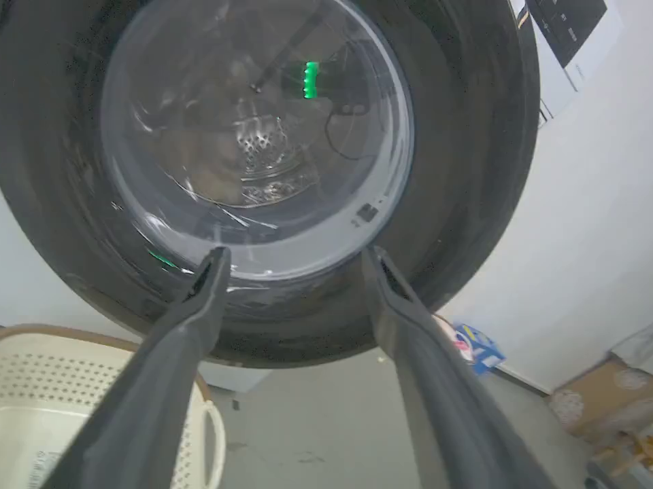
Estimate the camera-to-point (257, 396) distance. 29.3 in
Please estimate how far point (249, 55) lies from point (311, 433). 30.9 in
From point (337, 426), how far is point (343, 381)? 6.5 in
